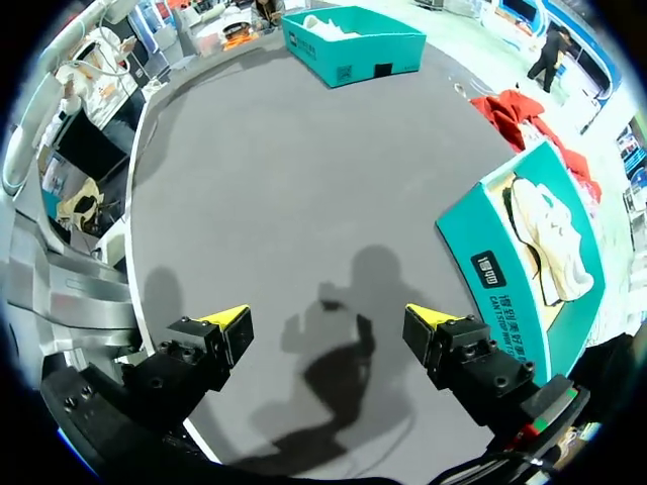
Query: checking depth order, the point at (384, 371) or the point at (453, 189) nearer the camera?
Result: the point at (384, 371)
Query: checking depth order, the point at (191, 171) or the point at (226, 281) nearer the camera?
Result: the point at (226, 281)
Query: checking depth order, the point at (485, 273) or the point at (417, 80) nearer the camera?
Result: the point at (485, 273)
